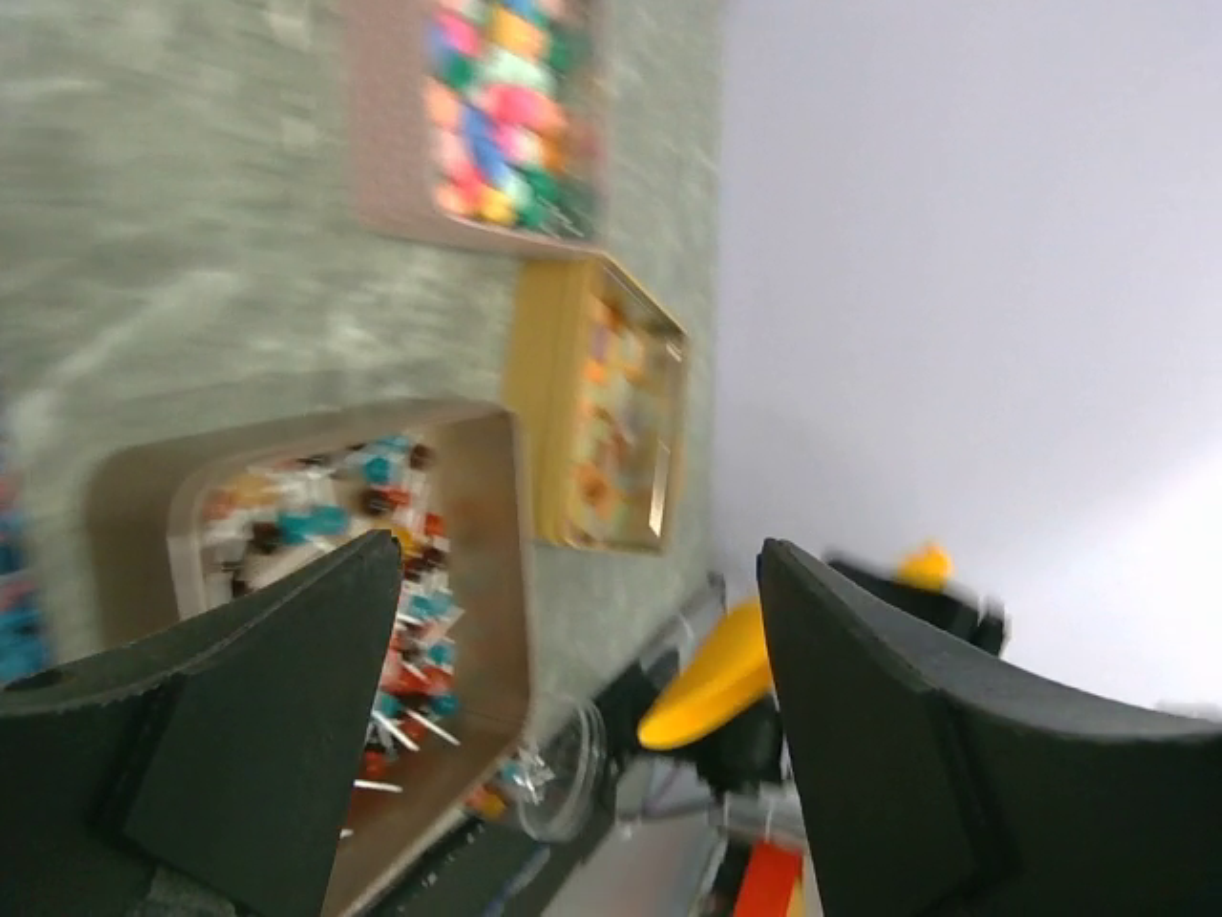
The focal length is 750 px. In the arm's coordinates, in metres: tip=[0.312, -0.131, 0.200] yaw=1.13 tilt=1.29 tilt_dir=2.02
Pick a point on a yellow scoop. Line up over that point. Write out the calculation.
Yellow scoop: at (728, 677)
Spot straight below the gripper: (33, 504)
Offset right in the image ≈ 0.222 m
Offset up in the image ≈ -0.095 m
Image right, in the arm's axes = (cos(yaw), sin(yaw)) = (cos(1.13), sin(1.13)) = (0.427, 0.904)
Image up, in the arm's axes = (-sin(yaw), cos(yaw)) = (-0.904, 0.427)
Move = offset right × image right + offset up × image up = 0.222 × (0.427, 0.904) + (-0.095) × (-0.904, 0.427) = (0.181, 0.160) m
Target = tip + move = (0.312, -0.131) + (0.181, 0.160) = (0.493, 0.029) m
Length of the move = √(0.181² + 0.160²) = 0.242 m
Lined up already (within 0.02 m)? 0.242 ≥ 0.02, so no
